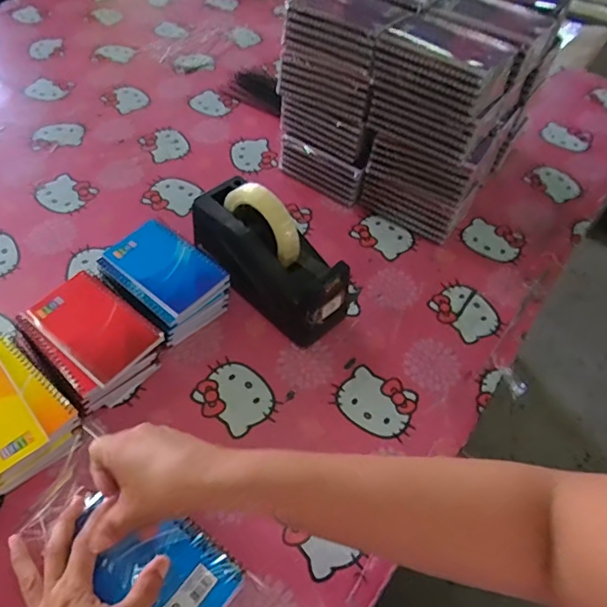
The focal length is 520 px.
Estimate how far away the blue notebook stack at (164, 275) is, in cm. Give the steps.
Edges: (126, 236), (211, 322)
Real size ≈ 14.2 cm
Apparent size = √((211 - 126)² + (322 - 236)²) = 121 px
Distance from the camera = focal length · real size / apparent size = 520 · 14.2 / 121 = 61.0 cm
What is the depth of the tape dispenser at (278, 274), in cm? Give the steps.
Edges: (203, 193), (337, 324)
Real size ≈ 21.7 cm
Apparent size = √((337 - 203)² + (324 - 193)²) = 187 px
Distance from the camera = focal length · real size / apparent size = 520 · 21.7 / 187 = 60.3 cm
